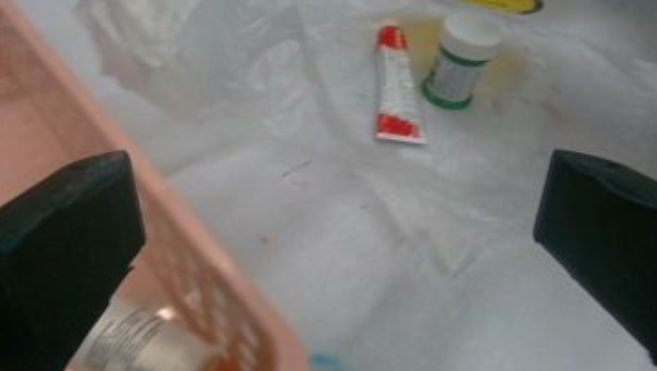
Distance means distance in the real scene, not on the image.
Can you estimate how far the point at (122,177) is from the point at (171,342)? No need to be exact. approx 9 cm
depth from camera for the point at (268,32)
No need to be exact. Close to 31 cm.
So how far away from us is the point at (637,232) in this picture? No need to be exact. Looks like 6 cm.
